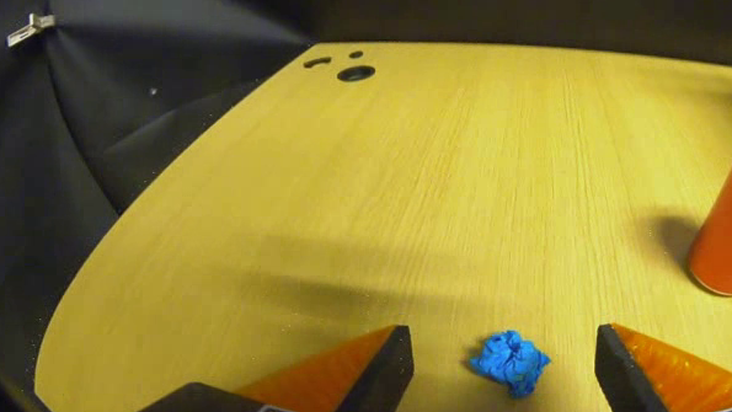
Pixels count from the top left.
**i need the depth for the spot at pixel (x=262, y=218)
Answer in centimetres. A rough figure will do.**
33 centimetres

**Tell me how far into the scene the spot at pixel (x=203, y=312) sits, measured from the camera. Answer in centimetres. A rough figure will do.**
26 centimetres

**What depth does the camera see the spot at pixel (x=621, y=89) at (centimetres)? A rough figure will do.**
40 centimetres

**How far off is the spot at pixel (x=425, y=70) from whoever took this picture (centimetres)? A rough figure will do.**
51 centimetres

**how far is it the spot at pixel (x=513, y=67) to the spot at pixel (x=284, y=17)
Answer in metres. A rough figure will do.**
0.40 metres

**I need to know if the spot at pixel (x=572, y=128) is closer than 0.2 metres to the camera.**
No

